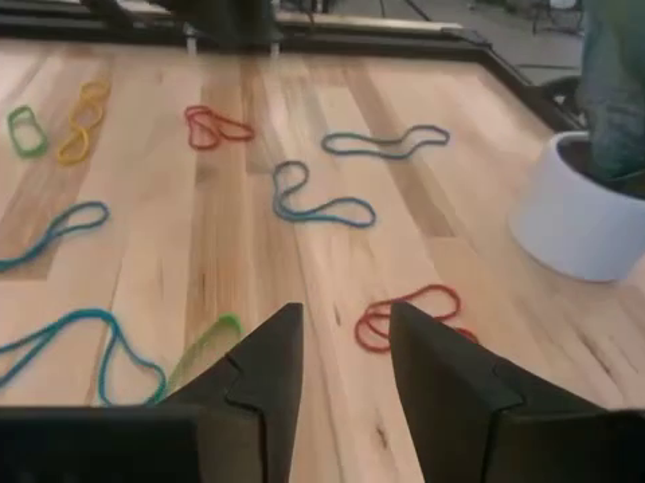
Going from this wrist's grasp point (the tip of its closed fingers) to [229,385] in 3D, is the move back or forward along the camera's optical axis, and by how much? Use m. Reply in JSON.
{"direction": "back", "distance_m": 0.045}

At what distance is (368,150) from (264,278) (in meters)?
0.199

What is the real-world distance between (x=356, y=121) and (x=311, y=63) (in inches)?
6.00

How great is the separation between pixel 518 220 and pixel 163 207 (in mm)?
284

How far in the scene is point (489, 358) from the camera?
2.99 inches

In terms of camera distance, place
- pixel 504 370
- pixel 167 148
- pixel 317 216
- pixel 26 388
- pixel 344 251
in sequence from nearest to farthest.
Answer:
pixel 504 370
pixel 26 388
pixel 344 251
pixel 317 216
pixel 167 148

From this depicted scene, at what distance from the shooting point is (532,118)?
54.0 centimetres

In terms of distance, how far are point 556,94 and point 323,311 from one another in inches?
18.25

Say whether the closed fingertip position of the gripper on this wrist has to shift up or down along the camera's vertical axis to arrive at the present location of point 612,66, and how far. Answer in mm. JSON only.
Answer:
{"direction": "up", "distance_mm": 120}

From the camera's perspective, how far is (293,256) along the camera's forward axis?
0.312 metres

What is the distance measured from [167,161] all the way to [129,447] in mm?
371

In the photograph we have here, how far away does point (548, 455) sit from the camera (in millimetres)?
49

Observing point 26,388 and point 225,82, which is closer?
point 26,388

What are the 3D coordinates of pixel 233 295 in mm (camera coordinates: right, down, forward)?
(-58, 35, 279)

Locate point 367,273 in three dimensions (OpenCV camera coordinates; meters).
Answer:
(0.031, 0.022, 0.310)

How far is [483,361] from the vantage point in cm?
7.4

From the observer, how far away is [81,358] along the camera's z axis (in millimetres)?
232

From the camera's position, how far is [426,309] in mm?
293

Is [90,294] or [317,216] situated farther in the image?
[317,216]

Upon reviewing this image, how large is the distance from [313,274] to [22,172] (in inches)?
9.85

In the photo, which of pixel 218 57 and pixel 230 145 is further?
pixel 218 57

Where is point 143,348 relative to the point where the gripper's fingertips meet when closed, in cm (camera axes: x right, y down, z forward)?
(-10.8, 4.1, 13.4)

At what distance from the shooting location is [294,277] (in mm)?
298

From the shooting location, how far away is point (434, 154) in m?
0.443

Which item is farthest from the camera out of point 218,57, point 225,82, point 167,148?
point 218,57

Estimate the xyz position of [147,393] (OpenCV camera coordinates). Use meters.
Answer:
(-0.092, 0.080, 0.224)

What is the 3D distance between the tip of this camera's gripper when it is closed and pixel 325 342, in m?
0.159
